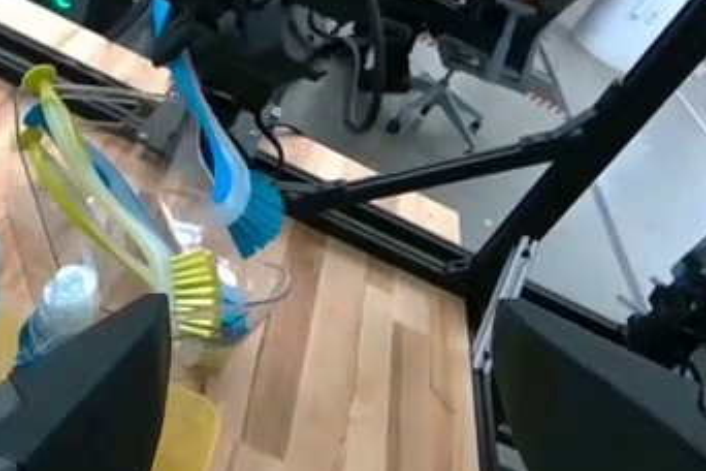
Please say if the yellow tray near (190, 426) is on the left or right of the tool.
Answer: left
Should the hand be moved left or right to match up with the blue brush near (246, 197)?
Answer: left
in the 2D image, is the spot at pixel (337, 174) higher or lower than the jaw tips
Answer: higher
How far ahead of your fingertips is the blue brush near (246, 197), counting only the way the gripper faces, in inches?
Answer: 13
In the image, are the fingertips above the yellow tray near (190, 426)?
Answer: yes
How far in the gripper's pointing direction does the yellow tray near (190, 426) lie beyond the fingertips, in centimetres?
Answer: 29
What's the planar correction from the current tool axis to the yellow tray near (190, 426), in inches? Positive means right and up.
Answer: [-3, -9]
